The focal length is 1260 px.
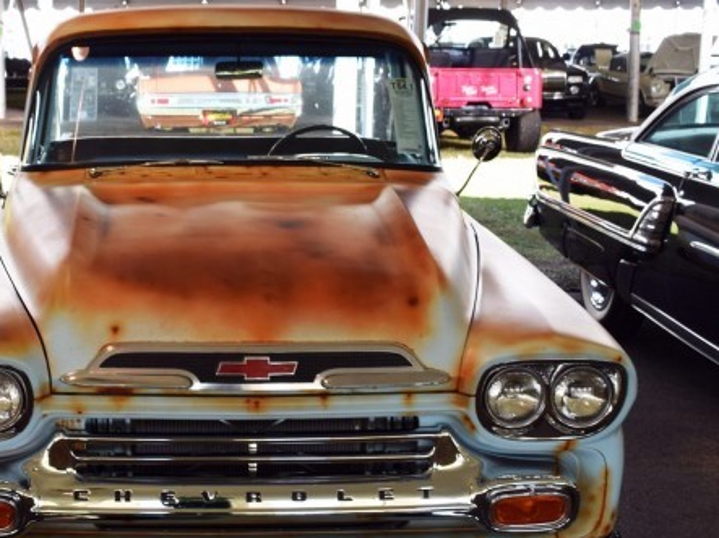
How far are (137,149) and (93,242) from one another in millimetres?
907

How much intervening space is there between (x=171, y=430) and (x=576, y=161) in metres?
4.50

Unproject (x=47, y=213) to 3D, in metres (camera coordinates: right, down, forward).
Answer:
(-0.88, -0.16, 3.53)

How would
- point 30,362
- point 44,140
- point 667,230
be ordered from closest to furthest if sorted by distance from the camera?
1. point 30,362
2. point 44,140
3. point 667,230

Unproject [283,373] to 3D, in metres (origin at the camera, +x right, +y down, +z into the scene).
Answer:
(-0.17, 0.23, 2.80)

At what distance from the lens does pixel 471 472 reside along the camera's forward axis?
113 inches

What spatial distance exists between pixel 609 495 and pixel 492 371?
1.33 feet

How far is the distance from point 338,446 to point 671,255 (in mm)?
3306

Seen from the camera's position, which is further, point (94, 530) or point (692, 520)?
point (692, 520)

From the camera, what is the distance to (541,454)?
9.54 ft

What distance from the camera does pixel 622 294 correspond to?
6.37m

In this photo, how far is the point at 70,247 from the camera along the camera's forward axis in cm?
319

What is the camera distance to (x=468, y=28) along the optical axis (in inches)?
727

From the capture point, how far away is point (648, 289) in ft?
19.8

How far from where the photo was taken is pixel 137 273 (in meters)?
3.03

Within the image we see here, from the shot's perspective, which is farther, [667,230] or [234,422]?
[667,230]

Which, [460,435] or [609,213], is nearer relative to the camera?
[460,435]

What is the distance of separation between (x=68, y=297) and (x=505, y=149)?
15.7 metres

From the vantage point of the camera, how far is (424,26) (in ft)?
38.2

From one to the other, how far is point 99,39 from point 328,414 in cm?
192

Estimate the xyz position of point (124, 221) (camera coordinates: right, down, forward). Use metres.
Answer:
(-0.64, -0.13, 3.40)

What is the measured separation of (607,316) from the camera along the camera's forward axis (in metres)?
6.98

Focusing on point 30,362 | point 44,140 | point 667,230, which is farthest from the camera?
point 667,230
